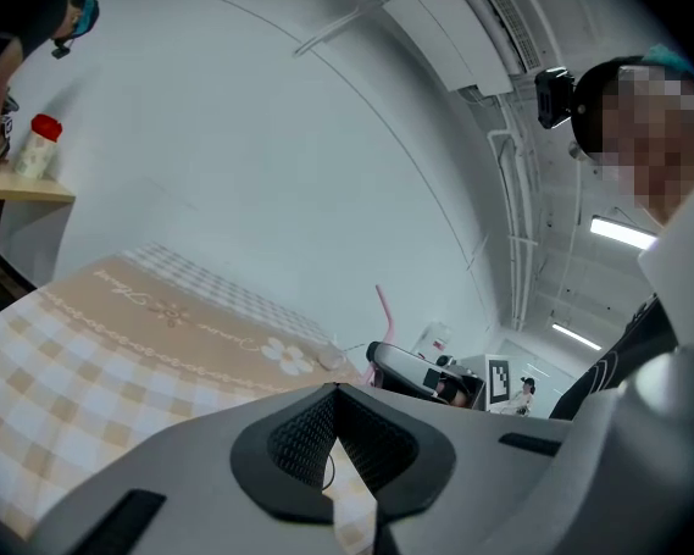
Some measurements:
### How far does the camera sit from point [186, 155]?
61.2 centimetres from the camera.

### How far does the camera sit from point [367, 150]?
107.4 centimetres from the camera.

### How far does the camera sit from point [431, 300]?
182.9 centimetres from the camera.

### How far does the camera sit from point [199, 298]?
48.6 centimetres from the camera.

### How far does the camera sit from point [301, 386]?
42.8 centimetres from the camera.

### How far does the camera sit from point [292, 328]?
77.3 centimetres from the camera.

